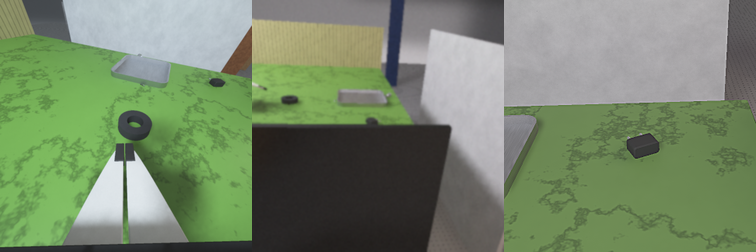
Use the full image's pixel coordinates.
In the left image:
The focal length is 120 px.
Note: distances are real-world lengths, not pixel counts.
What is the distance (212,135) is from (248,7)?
0.807 m

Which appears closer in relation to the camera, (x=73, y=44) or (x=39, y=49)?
(x=39, y=49)

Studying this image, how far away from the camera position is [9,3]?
53.9cm

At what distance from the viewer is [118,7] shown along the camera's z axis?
72.8 centimetres

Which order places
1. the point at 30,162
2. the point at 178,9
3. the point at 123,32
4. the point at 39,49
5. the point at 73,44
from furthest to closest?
the point at 123,32
the point at 178,9
the point at 73,44
the point at 39,49
the point at 30,162

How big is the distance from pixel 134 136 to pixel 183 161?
0.093 m

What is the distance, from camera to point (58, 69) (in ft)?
1.286

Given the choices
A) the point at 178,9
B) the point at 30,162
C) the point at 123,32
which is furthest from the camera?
the point at 123,32

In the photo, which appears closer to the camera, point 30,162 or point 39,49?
point 30,162

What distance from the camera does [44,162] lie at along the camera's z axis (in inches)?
6.92

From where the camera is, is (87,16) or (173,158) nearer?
(173,158)

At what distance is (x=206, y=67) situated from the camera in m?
0.791

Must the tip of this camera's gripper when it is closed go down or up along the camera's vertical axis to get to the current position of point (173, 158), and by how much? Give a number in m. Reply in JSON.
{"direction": "down", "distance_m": 0.030}

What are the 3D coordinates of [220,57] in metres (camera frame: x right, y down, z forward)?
(0.594, -0.429, 0.735)

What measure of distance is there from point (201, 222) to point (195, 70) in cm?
54.0

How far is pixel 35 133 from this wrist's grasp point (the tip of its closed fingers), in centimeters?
17.4

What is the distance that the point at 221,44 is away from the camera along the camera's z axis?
0.691 m

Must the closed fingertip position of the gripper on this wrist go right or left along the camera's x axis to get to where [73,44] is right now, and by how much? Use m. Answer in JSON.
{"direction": "left", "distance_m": 0.266}

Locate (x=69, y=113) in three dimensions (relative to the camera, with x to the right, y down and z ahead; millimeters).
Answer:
(-123, -28, 252)

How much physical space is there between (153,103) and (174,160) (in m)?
0.161

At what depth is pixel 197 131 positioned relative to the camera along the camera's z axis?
0.249 m

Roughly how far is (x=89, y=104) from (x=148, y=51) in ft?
2.546

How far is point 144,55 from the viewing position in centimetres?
85.8

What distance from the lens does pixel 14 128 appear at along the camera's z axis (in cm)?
21.2

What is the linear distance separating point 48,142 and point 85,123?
0.234ft

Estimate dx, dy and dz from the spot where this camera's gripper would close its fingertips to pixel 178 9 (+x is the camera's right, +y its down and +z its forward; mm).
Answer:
(297, -677, 504)

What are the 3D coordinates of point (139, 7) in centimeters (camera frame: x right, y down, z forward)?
(8.2, -70.8, 69.6)
